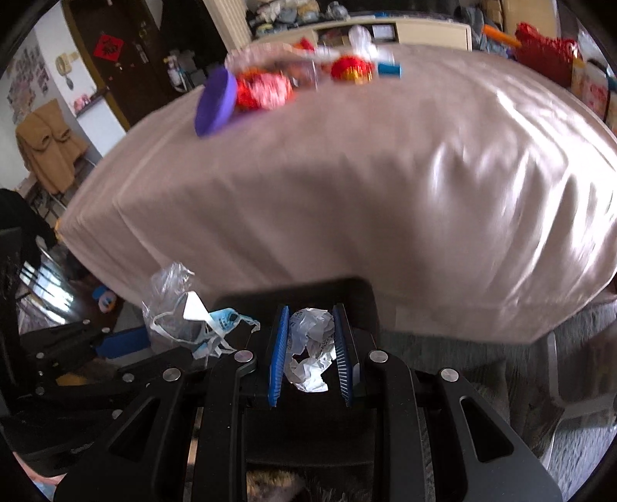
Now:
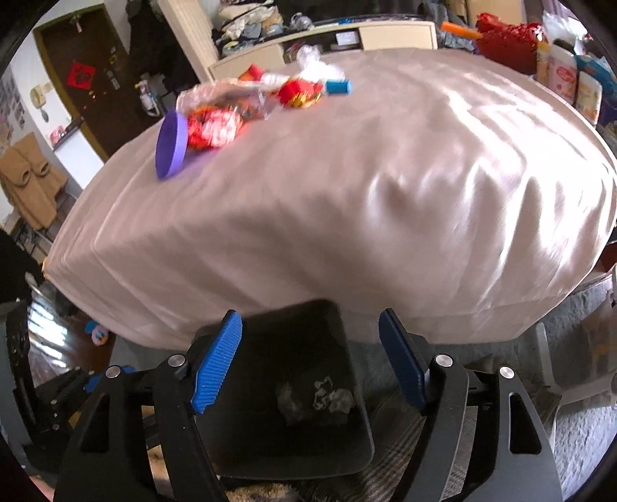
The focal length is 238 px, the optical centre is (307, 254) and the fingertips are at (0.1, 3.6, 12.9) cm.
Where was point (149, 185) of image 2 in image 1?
[186, 142]
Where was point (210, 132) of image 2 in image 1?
[260, 93]
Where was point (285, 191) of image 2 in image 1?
[351, 149]
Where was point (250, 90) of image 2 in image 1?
[303, 60]
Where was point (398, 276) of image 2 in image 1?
[444, 257]
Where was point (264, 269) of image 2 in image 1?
[307, 235]
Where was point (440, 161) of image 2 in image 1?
[496, 144]
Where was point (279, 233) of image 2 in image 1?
[337, 192]
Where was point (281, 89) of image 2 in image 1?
[335, 62]
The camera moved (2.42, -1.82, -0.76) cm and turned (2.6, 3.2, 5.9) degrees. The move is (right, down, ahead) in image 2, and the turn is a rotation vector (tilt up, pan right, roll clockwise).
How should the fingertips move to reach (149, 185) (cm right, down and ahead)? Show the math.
Same point in image 1: (186, 142)
Lens distortion: too large to triangulate
Estimated depth ≈ 21.5 cm
Right of the camera ≈ -17.7 cm
Down from the camera ≈ -7.7 cm
Offset = (right, down, depth) - fingertips = (-17.7, -7.7, 21.5) - (0.1, 3.6, 12.9) = (-17.8, -11.3, 8.6) cm
Between the fingers? no
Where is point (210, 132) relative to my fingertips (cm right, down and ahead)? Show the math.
Same point in image 1: (260, 93)
Lens distortion: too large to triangulate
Estimated depth ≈ 19.5 cm
Right of the camera ≈ -9.4 cm
Down from the camera ≈ -11.8 cm
Offset = (right, down, depth) - fingertips = (-9.4, -11.8, 19.5) - (0.1, 3.6, 12.9) = (-9.5, -15.4, 6.6) cm
Between the fingers? no
